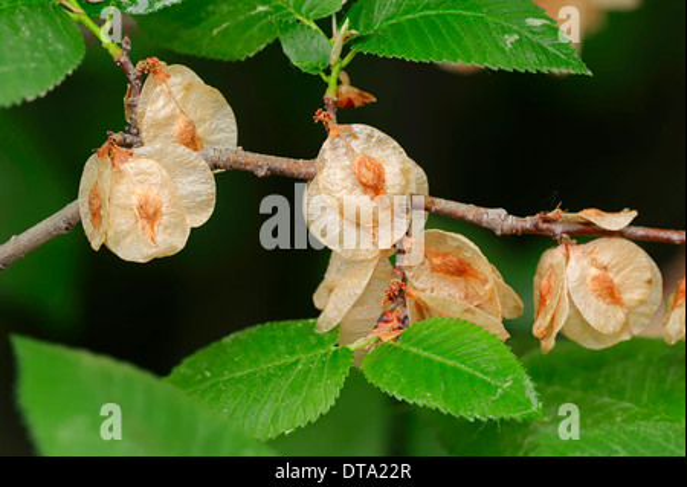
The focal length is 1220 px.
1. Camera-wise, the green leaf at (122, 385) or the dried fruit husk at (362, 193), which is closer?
That would be the green leaf.
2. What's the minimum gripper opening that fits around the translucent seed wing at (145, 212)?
About 1.2 centimetres, judging by the image.
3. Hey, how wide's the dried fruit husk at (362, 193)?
Around 1.4 centimetres, I'd say.
